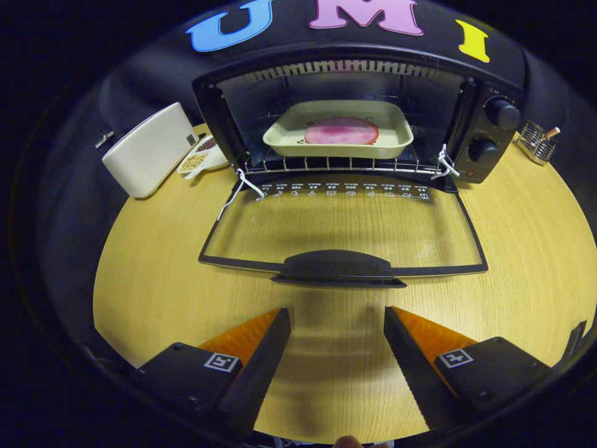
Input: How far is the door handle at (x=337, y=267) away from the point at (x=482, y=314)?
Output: 6.3 inches
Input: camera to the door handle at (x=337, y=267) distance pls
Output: 6.9 inches
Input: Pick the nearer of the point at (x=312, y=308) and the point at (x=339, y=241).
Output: the point at (x=312, y=308)
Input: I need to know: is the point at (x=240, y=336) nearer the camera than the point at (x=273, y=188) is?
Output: yep
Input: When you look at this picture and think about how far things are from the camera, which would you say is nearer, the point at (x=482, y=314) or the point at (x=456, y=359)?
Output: the point at (x=456, y=359)
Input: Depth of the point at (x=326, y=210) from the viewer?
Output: 8.9 inches
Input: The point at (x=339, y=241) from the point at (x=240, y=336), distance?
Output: 5.4 inches
